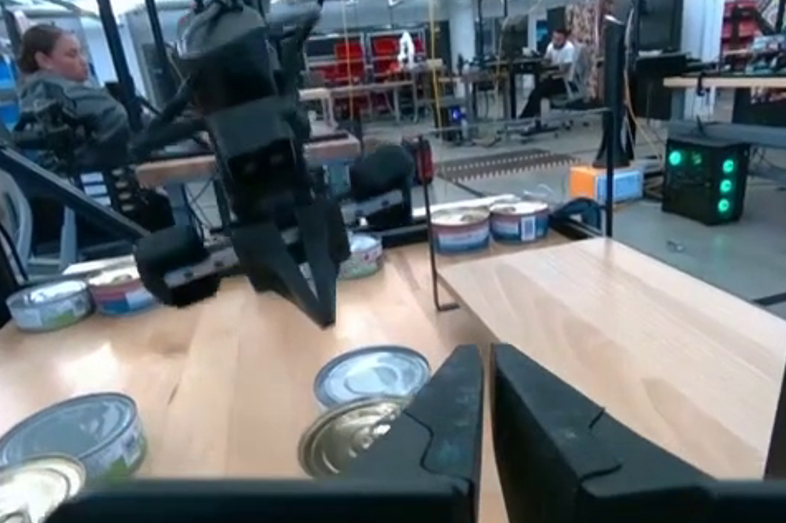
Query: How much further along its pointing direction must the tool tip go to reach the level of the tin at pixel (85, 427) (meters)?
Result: About 0.214 m.
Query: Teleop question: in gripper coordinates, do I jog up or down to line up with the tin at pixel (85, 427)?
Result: Down.
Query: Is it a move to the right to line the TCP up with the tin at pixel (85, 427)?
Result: Nope
